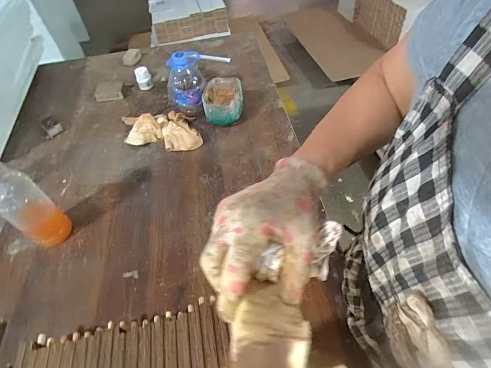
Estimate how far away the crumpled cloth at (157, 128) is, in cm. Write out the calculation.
Opposite edges: (124, 141), (200, 134)
Real span ≈ 17.1 cm
Span in the image = √((200 − 124)² + (141 − 134)²) = 76 px
Focal length ≈ 300 px
Depth = focal length × real span ÷ span in the image = 300 × 17.1 ÷ 76 = 67.5 cm
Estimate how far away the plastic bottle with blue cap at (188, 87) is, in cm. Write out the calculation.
Opposite edges: (187, 51), (188, 114)
Real span ≈ 14.1 cm
Span in the image = √((188 − 187)² + (114 − 51)²) = 63 px
Depth = focal length × real span ÷ span in the image = 300 × 14.1 ÷ 63 = 67.1 cm
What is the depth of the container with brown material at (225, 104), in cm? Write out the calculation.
Opposite edges: (222, 77), (222, 126)
Real span ≈ 11.0 cm
Span in the image = 126 − 77 = 49 px
Depth = focal length × real span ÷ span in the image = 300 × 11.0 ÷ 49 = 67.3 cm
